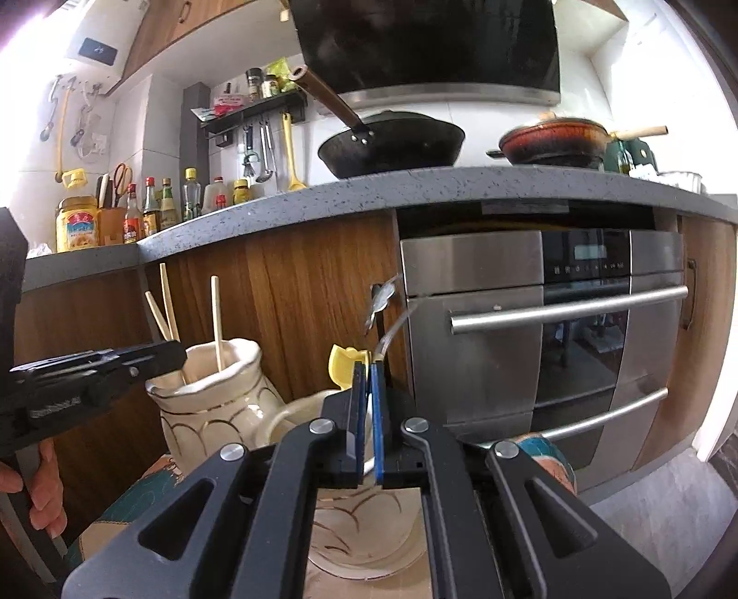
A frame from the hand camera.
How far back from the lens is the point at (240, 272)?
The range from the camera to the point at (240, 272) is 39.6 cm.
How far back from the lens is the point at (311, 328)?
The range from the camera to the point at (311, 328) is 40.0 cm.
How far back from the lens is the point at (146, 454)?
The range from the camera to the point at (146, 454) is 35.0 cm.
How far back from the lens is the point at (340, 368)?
The range from the camera to the point at (340, 368) is 16.8 cm.
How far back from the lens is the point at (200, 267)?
The range from the camera to the point at (200, 267) is 40.3 cm.
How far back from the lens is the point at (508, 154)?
The range from the camera to the point at (508, 154) is 61.0 cm.
